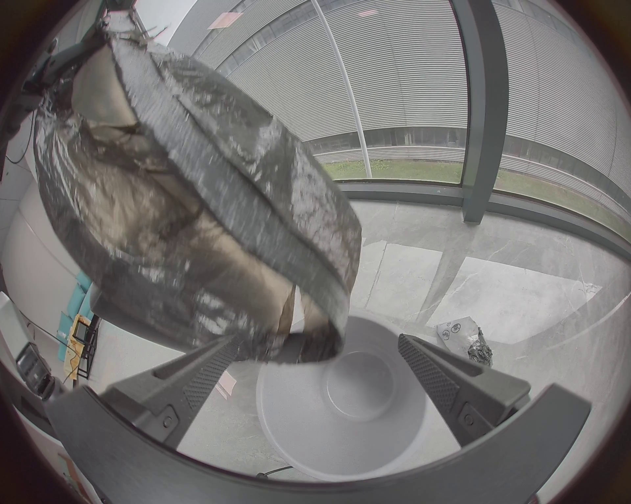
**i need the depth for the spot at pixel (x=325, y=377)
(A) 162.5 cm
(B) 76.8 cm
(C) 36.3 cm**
C

